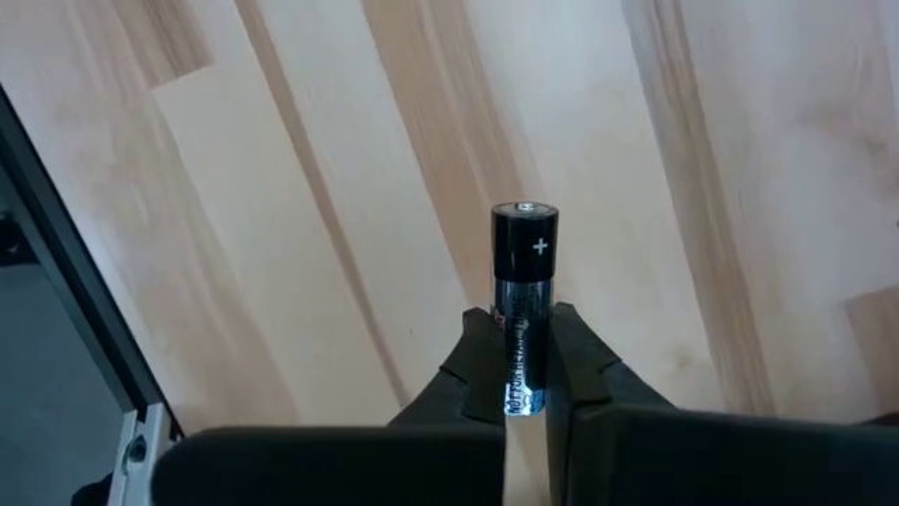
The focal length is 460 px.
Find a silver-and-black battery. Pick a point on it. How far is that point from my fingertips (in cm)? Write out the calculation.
Where the fingertips would meet: at (499, 336), depth ~ 10.9 cm
Silver-and-black battery: at (526, 219), depth ~ 8.9 cm
Ahead = object depth - fingertip depth = 8.9 - 10.9 = -2.0 cm
Right of the fingertips ~ 0.3 cm
Down from the fingertips ~ -2.6 cm
Total distance = sqrt(ahead**2 + right**2 + down**2) = sqrt((-2.0)**2 + 0.3**2 + (-2.6)**2) = 3.3 cm
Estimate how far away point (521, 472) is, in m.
0.202
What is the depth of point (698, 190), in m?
0.179
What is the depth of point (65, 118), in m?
0.176
